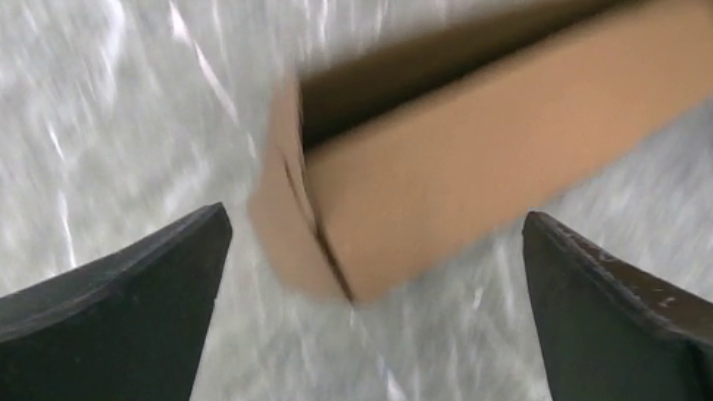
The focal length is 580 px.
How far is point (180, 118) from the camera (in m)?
0.402
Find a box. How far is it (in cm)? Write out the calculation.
Pixel: (406, 149)
Opposite edges: (492, 11), (558, 193)
Apparent span = √((558 - 492)² + (193 - 11)²) = 194 px
Physical span ≈ 8.5 cm
Depth = focal length · physical span / apparent span = 580 · 8.5 / 194 = 25.4 cm
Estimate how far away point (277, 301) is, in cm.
38.2
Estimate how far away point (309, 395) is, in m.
0.370
